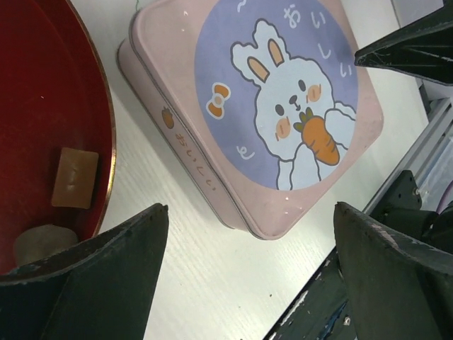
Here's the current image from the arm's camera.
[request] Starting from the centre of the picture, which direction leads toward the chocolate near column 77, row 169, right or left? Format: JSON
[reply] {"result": "left"}
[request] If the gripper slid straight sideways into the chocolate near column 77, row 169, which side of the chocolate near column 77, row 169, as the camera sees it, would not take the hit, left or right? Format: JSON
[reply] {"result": "left"}
